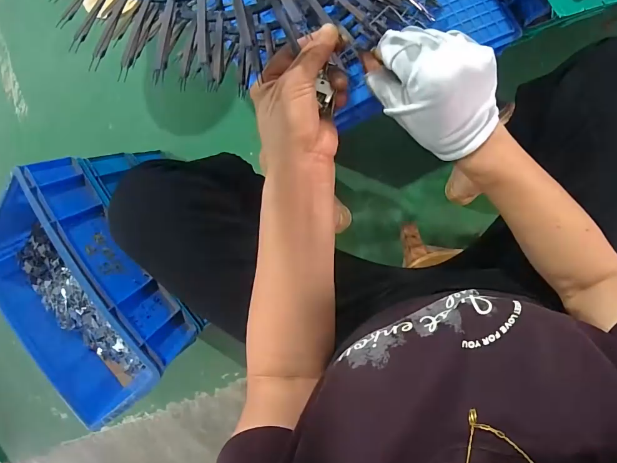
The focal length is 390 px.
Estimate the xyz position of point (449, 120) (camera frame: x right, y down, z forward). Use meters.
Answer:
(0.103, -0.085, 0.266)

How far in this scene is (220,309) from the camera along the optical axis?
0.61 m

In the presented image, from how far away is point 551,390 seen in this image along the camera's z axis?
0.18 m

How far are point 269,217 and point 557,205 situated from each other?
0.833 feet

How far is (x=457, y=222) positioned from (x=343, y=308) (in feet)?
1.50

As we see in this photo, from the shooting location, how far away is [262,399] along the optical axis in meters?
0.31

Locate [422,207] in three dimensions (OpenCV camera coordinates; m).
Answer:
(0.238, -0.053, 0.782)

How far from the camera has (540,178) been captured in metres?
0.29

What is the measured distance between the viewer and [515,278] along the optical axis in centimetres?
37.4

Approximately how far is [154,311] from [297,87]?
0.46 metres

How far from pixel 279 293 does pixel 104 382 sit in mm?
601

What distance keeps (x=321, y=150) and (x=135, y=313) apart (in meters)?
0.43

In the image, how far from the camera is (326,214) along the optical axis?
312 mm

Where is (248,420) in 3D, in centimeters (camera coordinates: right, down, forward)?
(-5.4, 15.3, 28.7)

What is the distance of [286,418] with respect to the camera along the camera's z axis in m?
0.27

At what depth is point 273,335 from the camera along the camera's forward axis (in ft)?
1.10

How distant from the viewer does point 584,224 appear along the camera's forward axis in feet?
0.94

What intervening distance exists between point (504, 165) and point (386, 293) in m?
0.20
